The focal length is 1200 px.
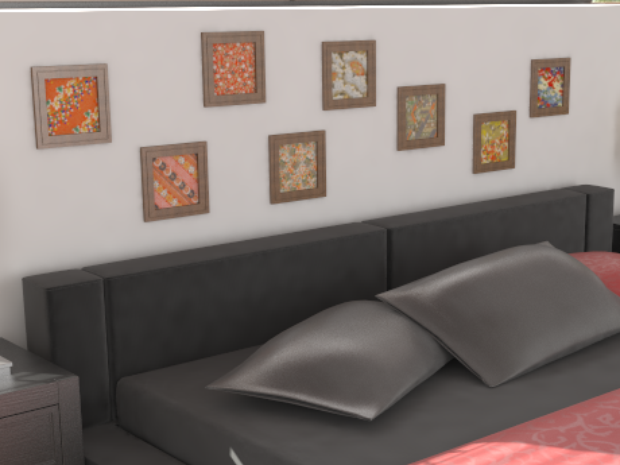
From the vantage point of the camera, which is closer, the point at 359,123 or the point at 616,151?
the point at 359,123

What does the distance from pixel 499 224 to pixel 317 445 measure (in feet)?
4.88

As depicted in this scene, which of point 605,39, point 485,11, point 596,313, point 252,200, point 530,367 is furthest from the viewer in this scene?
point 605,39

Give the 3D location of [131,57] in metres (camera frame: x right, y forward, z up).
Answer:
(-0.46, 3.18, 0.45)

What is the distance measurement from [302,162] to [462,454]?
1.36 meters

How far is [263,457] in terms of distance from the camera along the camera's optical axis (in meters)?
2.56

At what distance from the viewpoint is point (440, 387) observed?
9.59ft

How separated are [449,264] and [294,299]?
60 centimetres

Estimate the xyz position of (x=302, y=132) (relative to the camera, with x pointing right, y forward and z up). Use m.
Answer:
(-0.02, 3.54, 0.29)

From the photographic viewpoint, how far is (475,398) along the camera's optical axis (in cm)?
284

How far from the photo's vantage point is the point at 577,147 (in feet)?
14.2

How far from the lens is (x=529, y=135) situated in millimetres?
4146

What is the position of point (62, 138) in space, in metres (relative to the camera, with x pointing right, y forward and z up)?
(-0.61, 3.09, 0.23)

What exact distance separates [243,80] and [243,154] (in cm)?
21

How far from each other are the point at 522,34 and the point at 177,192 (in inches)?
55.8

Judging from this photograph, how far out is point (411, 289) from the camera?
10.3 ft

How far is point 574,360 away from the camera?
3105 mm

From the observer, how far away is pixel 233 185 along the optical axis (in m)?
3.43

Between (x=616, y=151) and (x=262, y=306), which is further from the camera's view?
(x=616, y=151)

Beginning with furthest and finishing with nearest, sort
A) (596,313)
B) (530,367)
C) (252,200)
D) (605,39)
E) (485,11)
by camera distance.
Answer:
(605,39)
(485,11)
(252,200)
(596,313)
(530,367)

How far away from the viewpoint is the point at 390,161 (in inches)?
148

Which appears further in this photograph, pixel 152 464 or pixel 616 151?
pixel 616 151

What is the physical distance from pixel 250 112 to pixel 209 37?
0.81 feet
